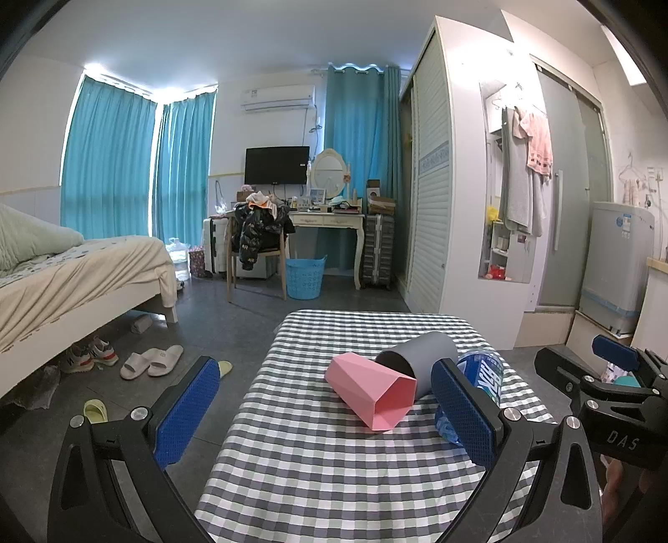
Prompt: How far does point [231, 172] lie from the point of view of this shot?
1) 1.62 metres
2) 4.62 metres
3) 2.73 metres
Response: 3

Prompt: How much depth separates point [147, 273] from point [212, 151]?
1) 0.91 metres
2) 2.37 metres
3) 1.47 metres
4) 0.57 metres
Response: 3

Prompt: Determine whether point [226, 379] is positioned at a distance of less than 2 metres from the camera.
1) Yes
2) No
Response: 1

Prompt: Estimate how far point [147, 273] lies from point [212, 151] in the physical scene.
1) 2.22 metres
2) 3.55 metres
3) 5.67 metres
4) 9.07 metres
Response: 1

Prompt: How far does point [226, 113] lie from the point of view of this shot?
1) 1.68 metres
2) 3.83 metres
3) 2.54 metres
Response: 3

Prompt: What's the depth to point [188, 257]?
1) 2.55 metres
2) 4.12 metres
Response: 1

